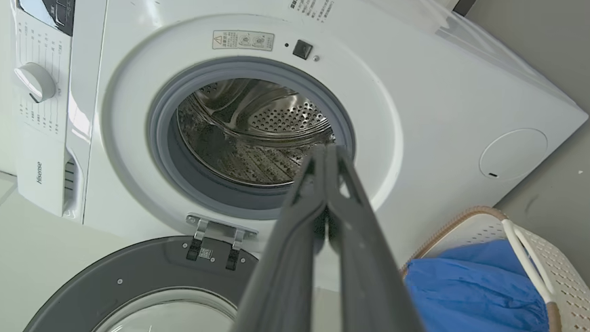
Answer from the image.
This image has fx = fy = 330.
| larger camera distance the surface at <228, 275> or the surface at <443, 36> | the surface at <228, 275> |
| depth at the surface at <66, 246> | 123.6 cm |
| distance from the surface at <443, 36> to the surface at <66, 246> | 136.3 cm |
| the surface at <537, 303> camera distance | 44.5 cm |
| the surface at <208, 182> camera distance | 67.3 cm |
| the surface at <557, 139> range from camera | 51.1 cm |
